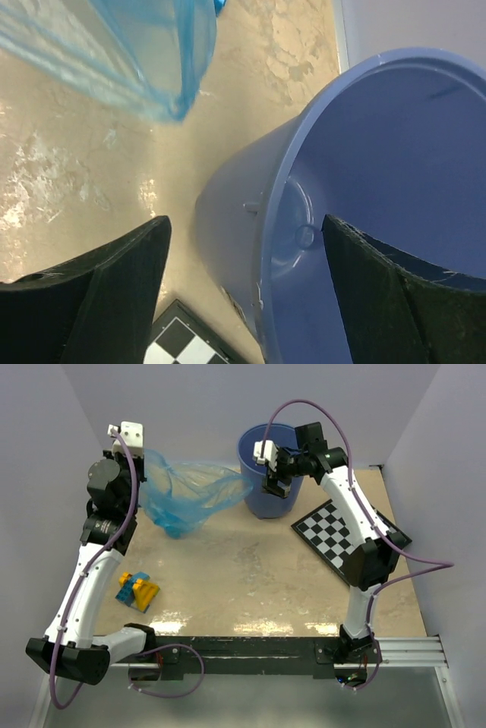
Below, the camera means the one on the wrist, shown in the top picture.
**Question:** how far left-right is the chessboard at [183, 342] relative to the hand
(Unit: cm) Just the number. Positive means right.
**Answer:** -7.9

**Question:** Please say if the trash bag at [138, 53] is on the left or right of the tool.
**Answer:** left

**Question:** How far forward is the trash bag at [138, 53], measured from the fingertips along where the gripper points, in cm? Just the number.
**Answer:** 28.7

